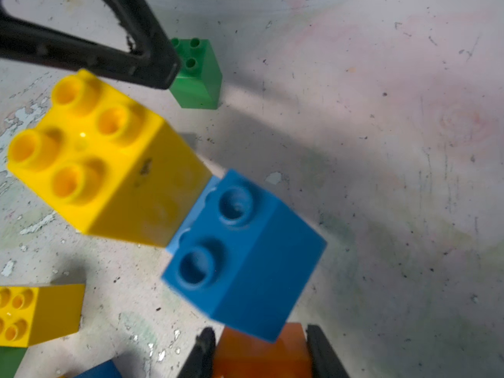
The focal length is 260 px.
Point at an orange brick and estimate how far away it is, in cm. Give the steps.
Pixel: (262, 372)
Endpoints: (212, 367), (312, 367)
Size in pixels = 312 - 212 = 100 px
True size: about 2.8 cm
Depth = focal length * true size / size in pixels = 260 * 2.8 / 100 = 7.3 cm
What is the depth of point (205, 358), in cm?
7.7
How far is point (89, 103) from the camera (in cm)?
6.6
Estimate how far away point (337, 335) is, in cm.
16.7
